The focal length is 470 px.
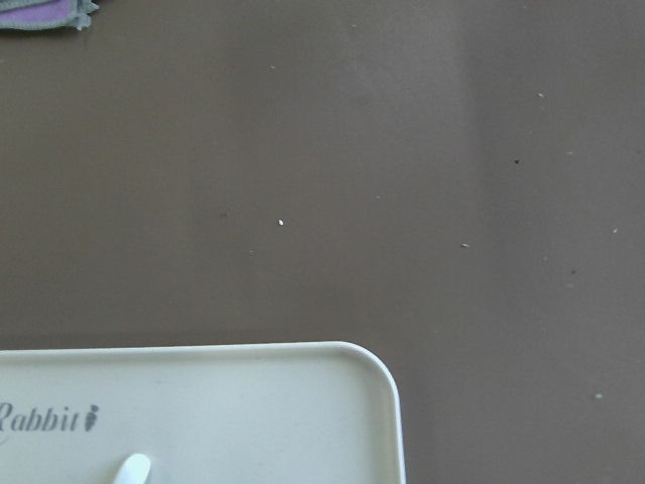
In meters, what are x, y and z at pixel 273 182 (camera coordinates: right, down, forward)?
(-0.032, -0.038, 0.300)

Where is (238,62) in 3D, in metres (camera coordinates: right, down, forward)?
(-0.057, -0.119, 0.310)

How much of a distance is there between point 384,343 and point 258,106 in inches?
6.76

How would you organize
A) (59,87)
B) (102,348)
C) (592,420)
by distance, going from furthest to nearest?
(59,87) > (102,348) > (592,420)

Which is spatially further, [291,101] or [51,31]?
[51,31]

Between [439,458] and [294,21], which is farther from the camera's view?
[294,21]

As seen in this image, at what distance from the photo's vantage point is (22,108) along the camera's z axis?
32.7 centimetres

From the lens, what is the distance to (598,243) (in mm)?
273

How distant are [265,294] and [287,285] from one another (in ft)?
0.050

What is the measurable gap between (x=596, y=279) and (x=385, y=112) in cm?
16.0

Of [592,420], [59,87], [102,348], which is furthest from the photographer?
[59,87]

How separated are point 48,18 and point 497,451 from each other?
0.405 meters

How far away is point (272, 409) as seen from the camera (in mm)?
285

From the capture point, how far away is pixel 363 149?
0.295 m

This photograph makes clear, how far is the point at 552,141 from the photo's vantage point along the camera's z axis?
28.1 centimetres

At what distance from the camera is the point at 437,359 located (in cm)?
27.8

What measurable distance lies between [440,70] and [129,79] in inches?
8.20

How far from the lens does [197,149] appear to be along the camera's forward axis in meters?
0.308

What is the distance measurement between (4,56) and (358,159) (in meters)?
0.266

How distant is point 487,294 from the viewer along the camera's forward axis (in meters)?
0.278

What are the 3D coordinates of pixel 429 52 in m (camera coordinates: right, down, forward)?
(0.067, -0.119, 0.295)

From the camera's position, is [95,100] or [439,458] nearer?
[439,458]

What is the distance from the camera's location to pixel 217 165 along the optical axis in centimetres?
30.6
